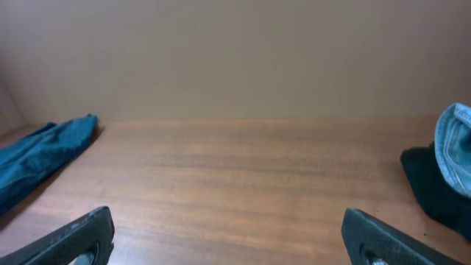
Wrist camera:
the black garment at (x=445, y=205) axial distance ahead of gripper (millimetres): 150
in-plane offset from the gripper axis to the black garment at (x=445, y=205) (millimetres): right 252, down 126
